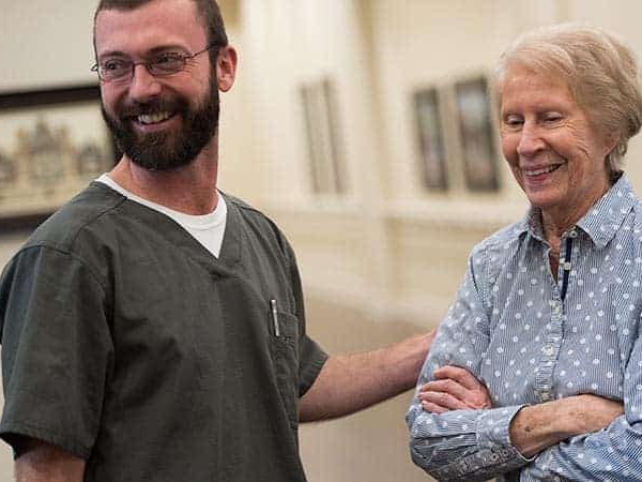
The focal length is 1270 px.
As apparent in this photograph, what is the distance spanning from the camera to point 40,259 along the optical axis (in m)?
2.19

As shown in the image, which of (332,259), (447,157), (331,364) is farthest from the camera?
(332,259)

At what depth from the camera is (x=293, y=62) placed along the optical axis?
1370cm

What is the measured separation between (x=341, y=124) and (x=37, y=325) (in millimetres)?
9935

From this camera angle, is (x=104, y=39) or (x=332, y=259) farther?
(x=332, y=259)

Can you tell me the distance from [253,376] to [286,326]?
168 millimetres

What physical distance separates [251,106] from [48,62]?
33.8 ft

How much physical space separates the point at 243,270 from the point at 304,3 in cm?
1078

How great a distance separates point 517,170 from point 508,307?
0.25 meters

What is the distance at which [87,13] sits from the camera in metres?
5.36

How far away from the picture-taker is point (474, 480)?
232cm

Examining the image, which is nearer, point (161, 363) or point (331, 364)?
point (161, 363)

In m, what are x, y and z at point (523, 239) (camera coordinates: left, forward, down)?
(-0.38, 2.37, 0.00)

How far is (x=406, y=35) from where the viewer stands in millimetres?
10459

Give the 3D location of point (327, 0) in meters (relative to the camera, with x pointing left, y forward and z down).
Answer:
(-0.07, 12.03, -2.27)

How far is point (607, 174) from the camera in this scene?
228 centimetres

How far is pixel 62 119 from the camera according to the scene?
5.43m

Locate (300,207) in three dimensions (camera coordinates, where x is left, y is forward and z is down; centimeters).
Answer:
(23, 1427, -38)

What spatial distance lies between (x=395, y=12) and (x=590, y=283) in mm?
8662

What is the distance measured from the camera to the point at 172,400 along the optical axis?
2.26 meters

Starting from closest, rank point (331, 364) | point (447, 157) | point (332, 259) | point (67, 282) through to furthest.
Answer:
point (67, 282) < point (331, 364) < point (447, 157) < point (332, 259)

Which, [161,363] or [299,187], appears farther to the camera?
[299,187]

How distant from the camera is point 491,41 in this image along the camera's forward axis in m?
8.79
